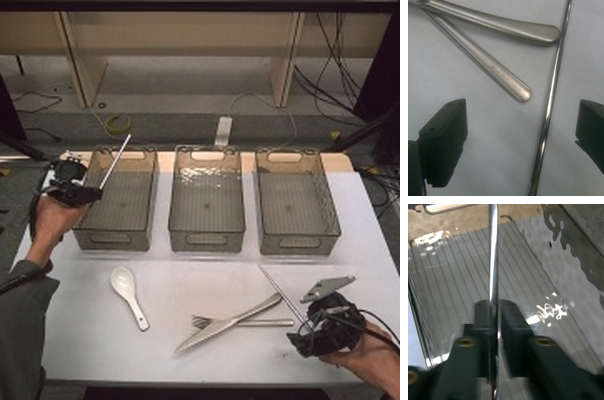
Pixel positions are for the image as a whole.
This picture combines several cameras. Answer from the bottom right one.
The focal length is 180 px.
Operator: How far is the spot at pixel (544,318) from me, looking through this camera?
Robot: Roughly 0.204 metres from the viewpoint.
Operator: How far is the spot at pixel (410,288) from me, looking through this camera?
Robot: Roughly 0.114 metres from the viewpoint.
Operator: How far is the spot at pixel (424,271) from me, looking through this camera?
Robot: Roughly 0.202 metres from the viewpoint.
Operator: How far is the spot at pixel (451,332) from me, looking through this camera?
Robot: Roughly 0.178 metres from the viewpoint.
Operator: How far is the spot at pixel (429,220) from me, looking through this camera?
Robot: Roughly 0.213 metres from the viewpoint.
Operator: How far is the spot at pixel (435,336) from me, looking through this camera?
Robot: Roughly 0.173 metres from the viewpoint.
